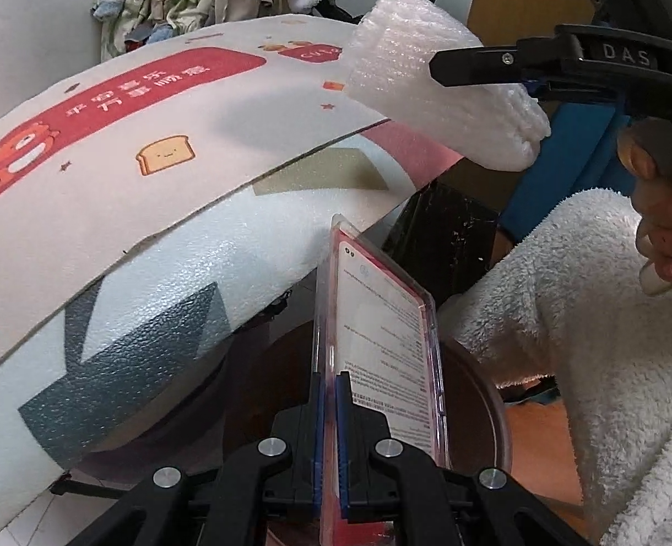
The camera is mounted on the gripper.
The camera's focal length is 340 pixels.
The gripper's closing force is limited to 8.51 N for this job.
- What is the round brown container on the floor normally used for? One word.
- Trash
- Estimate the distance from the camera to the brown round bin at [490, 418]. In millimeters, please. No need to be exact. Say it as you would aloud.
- Two hundred seventy-seven millimetres.
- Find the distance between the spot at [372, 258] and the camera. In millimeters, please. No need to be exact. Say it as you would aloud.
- One hundred eighty-six millimetres.
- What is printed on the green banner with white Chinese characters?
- The banner with white Chinese characters is red, not green.
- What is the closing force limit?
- 8.51 N
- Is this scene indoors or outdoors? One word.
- Indoors
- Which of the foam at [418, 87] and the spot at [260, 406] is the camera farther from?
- The spot at [260, 406].
